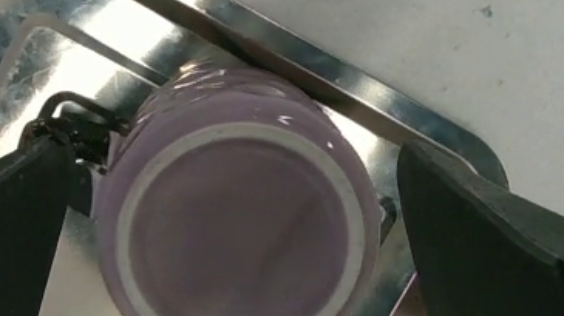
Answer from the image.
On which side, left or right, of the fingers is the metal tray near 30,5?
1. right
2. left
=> 2.
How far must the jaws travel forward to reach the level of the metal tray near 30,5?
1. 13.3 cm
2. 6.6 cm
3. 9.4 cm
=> 3.
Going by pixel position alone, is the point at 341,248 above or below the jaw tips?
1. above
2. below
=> 2.
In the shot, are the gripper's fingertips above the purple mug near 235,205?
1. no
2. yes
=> 2.
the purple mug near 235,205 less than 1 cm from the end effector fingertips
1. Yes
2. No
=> 2.
